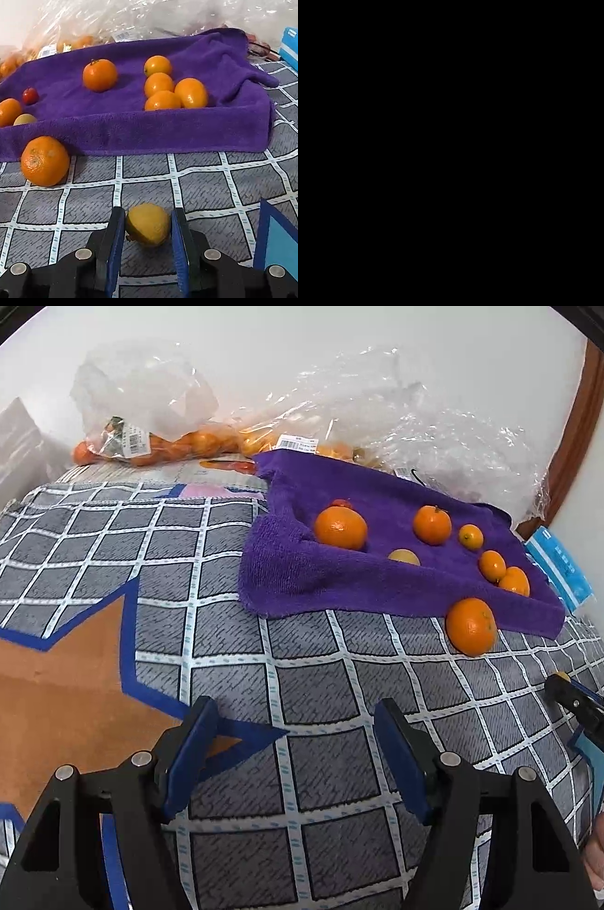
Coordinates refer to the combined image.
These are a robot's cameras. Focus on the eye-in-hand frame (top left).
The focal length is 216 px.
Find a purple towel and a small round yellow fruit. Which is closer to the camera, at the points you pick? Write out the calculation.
Purple towel: at (108, 127), depth ≈ 16.4 cm
Small round yellow fruit: at (148, 224), depth ≈ 10.9 cm
Compare the depths: 10.9 < 16.4
Answer: small round yellow fruit
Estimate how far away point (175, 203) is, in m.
0.144
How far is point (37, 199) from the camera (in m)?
0.156
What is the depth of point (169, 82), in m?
0.208
